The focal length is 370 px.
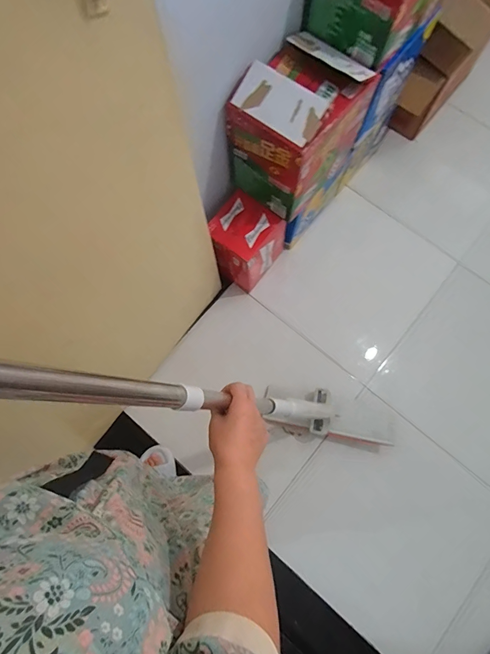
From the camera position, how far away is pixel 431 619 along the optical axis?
3.680ft

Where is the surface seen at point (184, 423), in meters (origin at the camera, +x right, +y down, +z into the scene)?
(-0.200, 0.319, 1.224)

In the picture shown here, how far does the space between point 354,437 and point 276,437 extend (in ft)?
0.83

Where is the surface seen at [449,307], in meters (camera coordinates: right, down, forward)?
(0.813, -0.076, 1.467)

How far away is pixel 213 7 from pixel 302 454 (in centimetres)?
118.8

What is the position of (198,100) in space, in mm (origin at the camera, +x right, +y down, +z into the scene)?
(-111, -540, 881)

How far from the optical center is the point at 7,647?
188 millimetres

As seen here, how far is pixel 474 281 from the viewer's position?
4.653ft

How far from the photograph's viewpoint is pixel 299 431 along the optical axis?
1232mm

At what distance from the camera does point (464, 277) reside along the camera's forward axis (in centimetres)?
142.0

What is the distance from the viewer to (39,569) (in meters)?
0.23

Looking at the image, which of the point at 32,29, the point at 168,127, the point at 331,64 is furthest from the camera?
the point at 331,64

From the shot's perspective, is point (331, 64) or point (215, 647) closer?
point (215, 647)

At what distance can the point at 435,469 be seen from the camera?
1.35m

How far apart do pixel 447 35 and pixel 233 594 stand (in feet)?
5.06

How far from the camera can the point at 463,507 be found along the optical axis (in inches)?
49.54

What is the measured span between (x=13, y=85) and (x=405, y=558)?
5.116 feet

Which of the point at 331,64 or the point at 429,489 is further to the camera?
the point at 429,489

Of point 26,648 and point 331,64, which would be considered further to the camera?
point 331,64

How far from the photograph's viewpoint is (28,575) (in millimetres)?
222

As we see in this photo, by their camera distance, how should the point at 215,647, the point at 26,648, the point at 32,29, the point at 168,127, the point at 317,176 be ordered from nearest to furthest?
the point at 26,648 → the point at 215,647 → the point at 32,29 → the point at 168,127 → the point at 317,176

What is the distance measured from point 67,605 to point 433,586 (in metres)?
1.35

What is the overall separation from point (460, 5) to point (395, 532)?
165.7 centimetres
